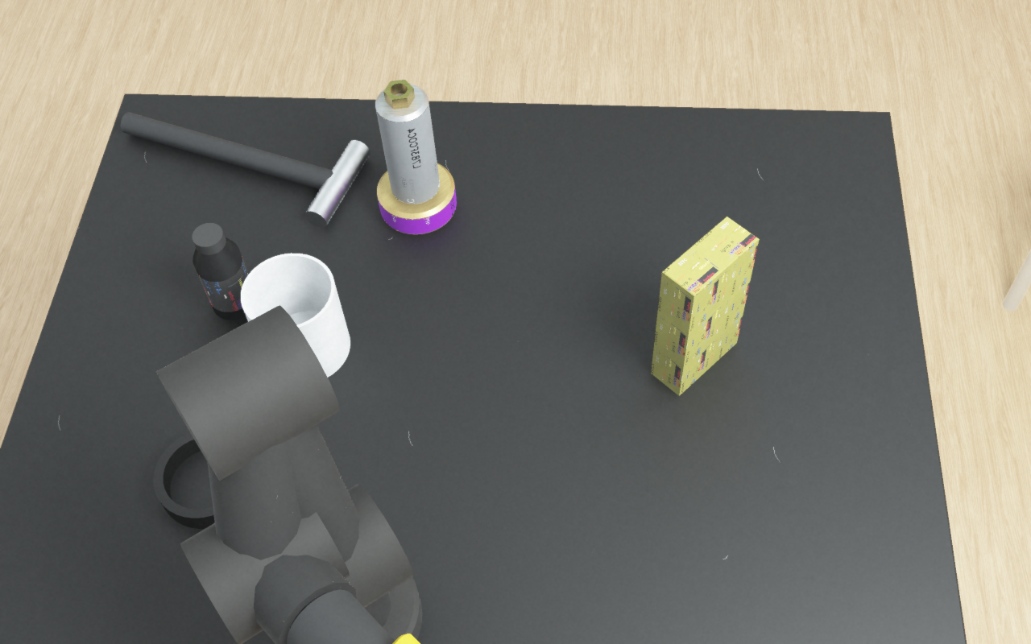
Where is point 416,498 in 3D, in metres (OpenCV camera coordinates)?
(-0.093, 0.167, 1.120)

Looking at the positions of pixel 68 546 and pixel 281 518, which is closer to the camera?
pixel 281 518

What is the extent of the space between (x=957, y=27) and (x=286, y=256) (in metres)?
2.00

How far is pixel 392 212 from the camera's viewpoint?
50.17 inches

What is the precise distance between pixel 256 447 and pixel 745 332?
585 mm

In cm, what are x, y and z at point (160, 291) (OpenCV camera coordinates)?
(-37.9, -3.3, 126.8)

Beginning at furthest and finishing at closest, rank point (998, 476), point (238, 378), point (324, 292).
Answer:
point (998, 476) > point (324, 292) > point (238, 378)

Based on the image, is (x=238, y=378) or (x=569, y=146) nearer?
(x=238, y=378)

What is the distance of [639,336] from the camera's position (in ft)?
3.98

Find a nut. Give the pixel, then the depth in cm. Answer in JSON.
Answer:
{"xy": [397, 89], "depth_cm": 117.8}

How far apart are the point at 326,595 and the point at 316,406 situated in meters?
0.14

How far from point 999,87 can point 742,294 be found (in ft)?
5.59

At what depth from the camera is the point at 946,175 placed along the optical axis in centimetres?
240.8

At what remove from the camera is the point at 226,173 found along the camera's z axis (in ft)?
4.45

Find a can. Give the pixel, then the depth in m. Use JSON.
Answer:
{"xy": [409, 148], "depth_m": 1.199}

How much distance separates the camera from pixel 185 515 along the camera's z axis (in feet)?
3.58

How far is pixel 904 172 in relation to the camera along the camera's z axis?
2.42m

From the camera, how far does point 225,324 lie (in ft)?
4.07

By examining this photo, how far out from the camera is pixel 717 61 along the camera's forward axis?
2613 millimetres
